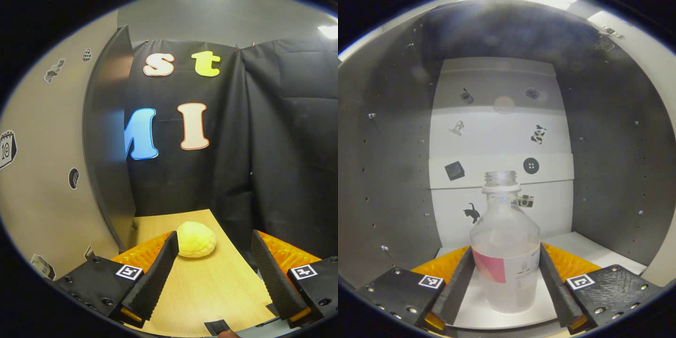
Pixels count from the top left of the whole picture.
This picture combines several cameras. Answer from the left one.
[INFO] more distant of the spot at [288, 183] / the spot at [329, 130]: spot at [288, 183]
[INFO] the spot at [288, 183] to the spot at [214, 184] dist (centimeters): 43.2
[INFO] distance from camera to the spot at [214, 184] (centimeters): 87.1
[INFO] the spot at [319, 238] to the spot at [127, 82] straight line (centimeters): 127.6
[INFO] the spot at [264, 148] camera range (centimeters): 68.8
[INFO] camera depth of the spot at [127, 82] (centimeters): 56.3
